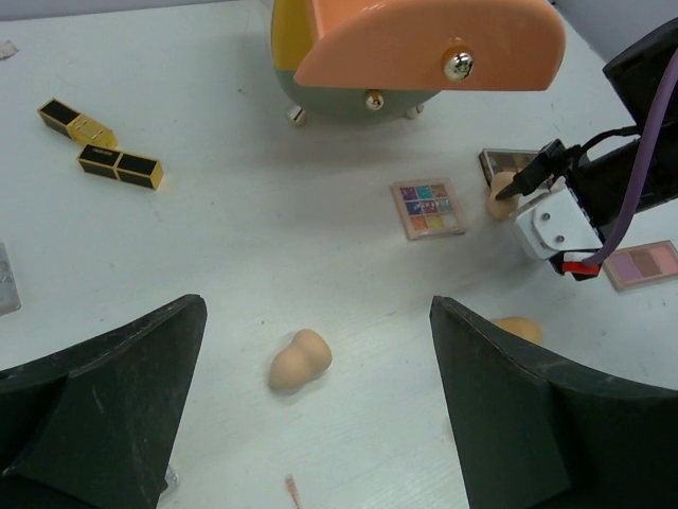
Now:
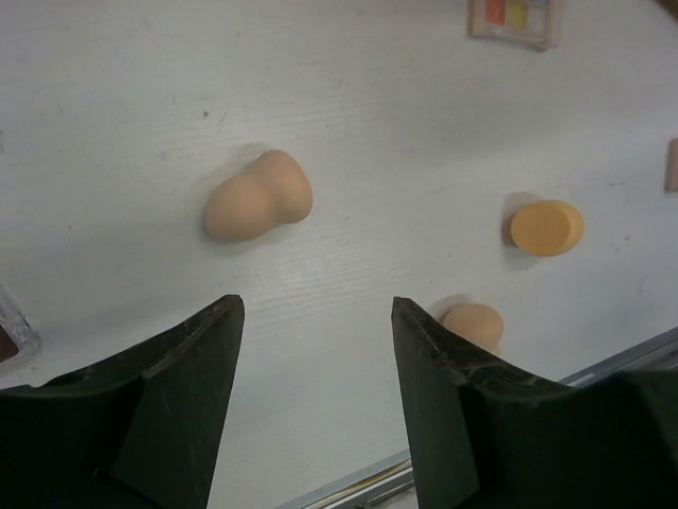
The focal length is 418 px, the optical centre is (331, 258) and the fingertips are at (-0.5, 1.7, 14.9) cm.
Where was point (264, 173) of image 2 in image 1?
[298, 342]
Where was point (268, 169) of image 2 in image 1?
[300, 339]
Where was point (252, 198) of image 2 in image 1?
[293, 357]
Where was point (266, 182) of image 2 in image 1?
[300, 346]
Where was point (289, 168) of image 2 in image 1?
[312, 335]
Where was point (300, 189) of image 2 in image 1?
[320, 346]
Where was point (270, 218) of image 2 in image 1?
[307, 367]
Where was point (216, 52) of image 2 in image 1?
[263, 290]
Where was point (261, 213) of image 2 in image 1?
[300, 364]
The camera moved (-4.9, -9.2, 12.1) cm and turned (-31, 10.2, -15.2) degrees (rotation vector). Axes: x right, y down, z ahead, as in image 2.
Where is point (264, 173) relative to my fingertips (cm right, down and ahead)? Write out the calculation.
Same point in image 1: (298, 342)
Lens distortion: small
Without the rotation = (298, 342) rotated by (31, -10.2, 15.2) degrees = (226, 86)
Parallax in y = 86 - 173 = -87 px
Pixels from centre = 86 - 258 = -172 px
Depth = (focal length * move down - pixels from centre * move ahead) / parallax = (418 * (-9.2) - (-172) * 12.1) / (-87) = (-3845.6 - (-2081.2)) / (-87) = -1764.4 / (-87) = 20.3 cm
Right of the camera = (x - centre x) * depth / focal length = (264 - 331) * 20.3 / 418 = -3.3 cm
Down from the camera = (y - centre y) * depth / focal length = (173 - 258) * 20.3 / 418 = -4.1 cm
Offset = (right, down, depth) - fingertips = (-3.3, -4.1, 20.3) - (-0.5, 1.7, 14.9) = (-2.8, -5.8, 5.4) cm
Between the fingers? no
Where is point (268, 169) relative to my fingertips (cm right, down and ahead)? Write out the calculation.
Same point in image 1: (300, 339)
Lens distortion: small
Without the rotation = (300, 339) rotated by (31, -10.2, 15.2) degrees = (229, 83)
Parallax in y = 83 - 169 = -86 px
Pixels from centre = 83 - 258 = -175 px
Depth = (focal length * move down - pixels from centre * move ahead) / parallax = (418 * (-9.2) - (-175) * 12.1) / (-86) = (-3845.6 - (-2117.5)) / (-86) = -1728.1 / (-86) = 20.1 cm
Right of the camera = (x - centre x) * depth / focal length = (268 - 331) * 20.1 / 418 = -3.0 cm
Down from the camera = (y - centre y) * depth / focal length = (169 - 258) * 20.1 / 418 = -4.3 cm
Offset = (right, down, depth) - fingertips = (-3.0, -4.3, 20.1) - (-0.5, 1.7, 14.9) = (-2.5, -6.0, 5.2) cm
Between the fingers? no
